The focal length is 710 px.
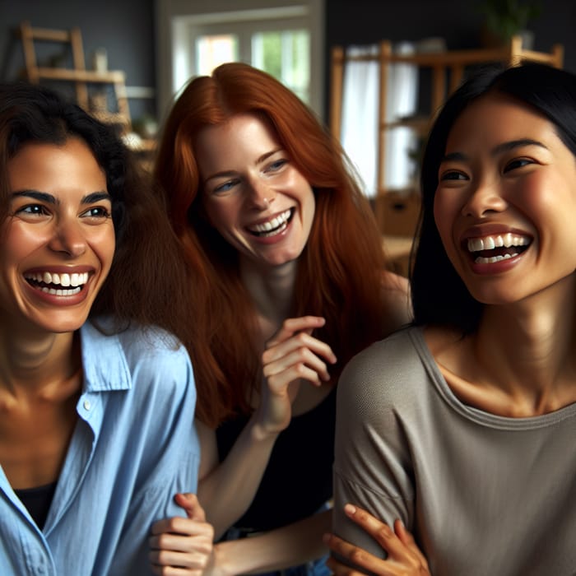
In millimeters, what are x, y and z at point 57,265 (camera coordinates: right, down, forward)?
(-358, -35, 1095)

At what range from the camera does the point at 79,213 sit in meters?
1.14

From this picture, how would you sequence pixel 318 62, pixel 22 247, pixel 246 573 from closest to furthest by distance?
pixel 22 247 < pixel 246 573 < pixel 318 62

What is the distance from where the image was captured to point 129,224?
4.38 feet

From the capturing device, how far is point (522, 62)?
1.16 meters

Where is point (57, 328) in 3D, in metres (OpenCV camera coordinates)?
(-0.37, 0.06, 1.12)

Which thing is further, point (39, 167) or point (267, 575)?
point (267, 575)

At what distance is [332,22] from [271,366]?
6.00 metres

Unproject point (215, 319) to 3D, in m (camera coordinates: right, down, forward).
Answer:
(-0.16, 0.07, 1.54)

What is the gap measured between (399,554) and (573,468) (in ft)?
1.02

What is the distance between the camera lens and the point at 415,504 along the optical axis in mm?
1209

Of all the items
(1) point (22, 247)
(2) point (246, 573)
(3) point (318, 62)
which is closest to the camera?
(1) point (22, 247)

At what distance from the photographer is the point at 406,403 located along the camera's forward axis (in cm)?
116

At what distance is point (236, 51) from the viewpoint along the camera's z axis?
7.39 m

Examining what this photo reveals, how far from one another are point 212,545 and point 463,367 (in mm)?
606

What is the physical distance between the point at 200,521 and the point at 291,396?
0.30 metres

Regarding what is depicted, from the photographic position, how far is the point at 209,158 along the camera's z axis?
1.47 metres

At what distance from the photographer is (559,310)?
1124 mm

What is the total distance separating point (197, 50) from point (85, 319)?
6.89m

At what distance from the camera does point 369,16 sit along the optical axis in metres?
6.55

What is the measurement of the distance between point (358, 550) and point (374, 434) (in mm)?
192

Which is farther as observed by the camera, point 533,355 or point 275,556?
point 275,556
